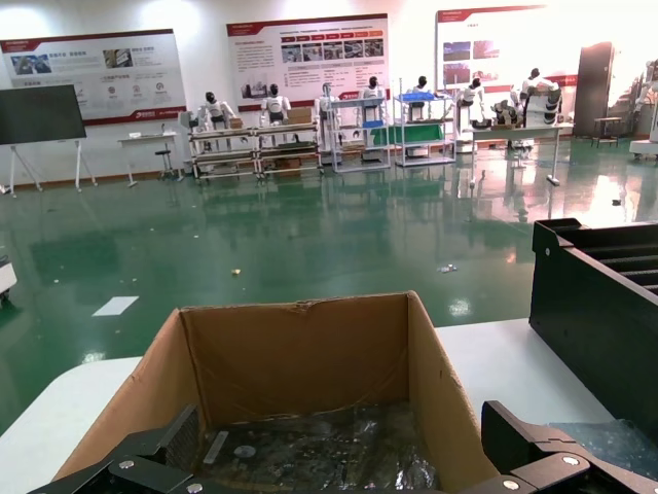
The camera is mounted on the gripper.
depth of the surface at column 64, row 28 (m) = 5.81
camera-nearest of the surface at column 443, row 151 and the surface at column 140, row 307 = surface at column 140, row 307
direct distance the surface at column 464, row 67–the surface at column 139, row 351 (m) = 6.39
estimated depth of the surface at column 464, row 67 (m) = 6.41
